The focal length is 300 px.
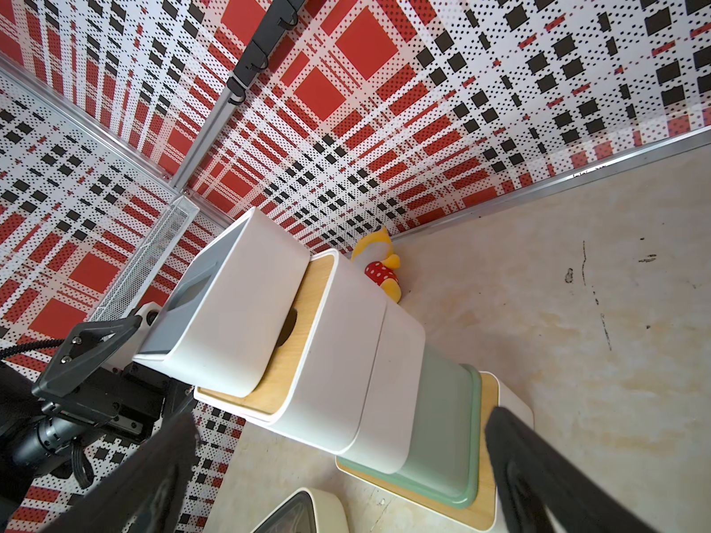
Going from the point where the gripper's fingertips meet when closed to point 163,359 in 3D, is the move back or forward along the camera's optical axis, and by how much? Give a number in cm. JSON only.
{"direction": "forward", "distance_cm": 8.2}

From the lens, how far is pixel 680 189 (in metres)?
0.388

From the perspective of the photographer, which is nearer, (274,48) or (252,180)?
(274,48)

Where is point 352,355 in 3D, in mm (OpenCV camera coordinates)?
(-3, 58, 212)

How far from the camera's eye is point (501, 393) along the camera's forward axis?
0.315 meters

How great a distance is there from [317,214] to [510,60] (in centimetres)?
51.0

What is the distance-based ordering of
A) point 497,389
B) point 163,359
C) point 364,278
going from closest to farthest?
point 163,359 < point 364,278 < point 497,389

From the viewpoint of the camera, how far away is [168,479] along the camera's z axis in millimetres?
81

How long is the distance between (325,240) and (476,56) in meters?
0.572

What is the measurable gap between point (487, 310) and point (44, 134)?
100.5 centimetres

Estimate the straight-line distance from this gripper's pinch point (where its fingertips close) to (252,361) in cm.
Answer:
12.1

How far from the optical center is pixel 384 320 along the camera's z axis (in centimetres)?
24.5

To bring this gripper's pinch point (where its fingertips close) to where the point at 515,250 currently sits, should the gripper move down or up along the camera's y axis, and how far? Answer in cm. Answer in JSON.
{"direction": "up", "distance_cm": 7.4}

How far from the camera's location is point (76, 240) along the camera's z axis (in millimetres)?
650

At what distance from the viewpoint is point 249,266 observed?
20.9cm

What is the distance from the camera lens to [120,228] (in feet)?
2.343

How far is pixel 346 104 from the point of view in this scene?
1.728 feet

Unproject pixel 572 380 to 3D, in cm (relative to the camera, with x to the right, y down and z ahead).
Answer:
(24.5, 12.0, 35.9)

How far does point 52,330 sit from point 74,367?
54.7cm

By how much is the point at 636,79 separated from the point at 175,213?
0.890m

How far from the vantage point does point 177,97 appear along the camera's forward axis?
577mm

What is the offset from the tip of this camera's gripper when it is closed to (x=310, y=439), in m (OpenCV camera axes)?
(-0.023, 0.054, 0.096)

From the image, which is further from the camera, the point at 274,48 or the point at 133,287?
the point at 133,287

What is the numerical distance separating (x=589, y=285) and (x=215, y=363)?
1.450 ft

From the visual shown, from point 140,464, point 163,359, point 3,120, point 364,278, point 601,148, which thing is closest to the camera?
point 140,464

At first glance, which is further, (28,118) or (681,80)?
(28,118)

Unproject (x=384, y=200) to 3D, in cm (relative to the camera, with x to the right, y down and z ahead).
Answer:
(6.6, -14.7, 70.9)
